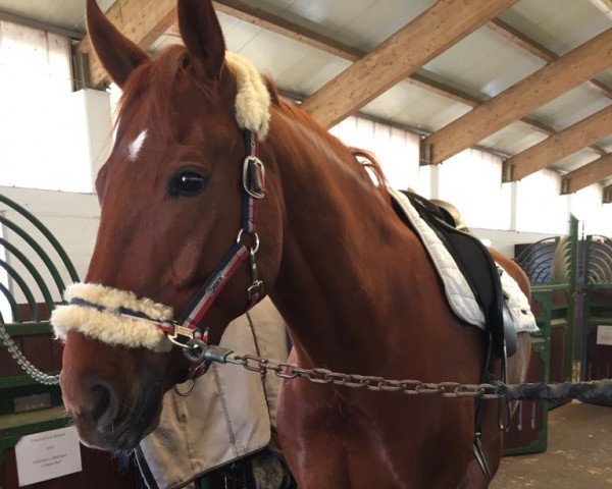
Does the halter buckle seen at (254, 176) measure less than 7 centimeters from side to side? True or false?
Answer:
true
